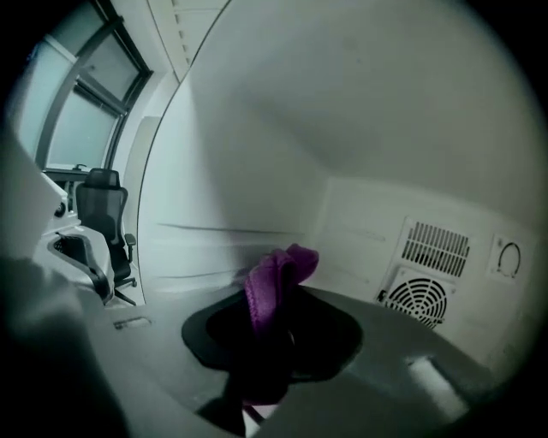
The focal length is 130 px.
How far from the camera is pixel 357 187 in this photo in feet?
0.505

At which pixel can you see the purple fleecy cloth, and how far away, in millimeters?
[278, 268], 83 millimeters

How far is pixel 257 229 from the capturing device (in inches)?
4.92

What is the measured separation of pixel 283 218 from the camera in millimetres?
147

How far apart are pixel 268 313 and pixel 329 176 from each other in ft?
0.594

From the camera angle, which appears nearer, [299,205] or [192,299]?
[192,299]

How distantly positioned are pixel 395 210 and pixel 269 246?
157 mm

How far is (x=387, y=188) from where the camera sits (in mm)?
128

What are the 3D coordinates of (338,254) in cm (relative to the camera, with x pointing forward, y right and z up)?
(17.0, 8.8, -4.6)

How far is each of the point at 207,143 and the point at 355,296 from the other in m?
0.231

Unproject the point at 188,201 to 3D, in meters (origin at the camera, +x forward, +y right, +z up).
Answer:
(0.078, -0.059, 0.014)

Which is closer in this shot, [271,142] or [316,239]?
[271,142]

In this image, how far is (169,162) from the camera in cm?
6.3

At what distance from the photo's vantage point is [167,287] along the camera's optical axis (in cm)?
7.8

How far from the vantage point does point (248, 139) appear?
0.300ft

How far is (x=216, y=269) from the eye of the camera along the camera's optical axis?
4.13 inches

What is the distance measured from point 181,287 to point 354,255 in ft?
0.642

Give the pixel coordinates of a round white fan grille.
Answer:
(413, 297)

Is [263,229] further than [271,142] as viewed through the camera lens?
Yes
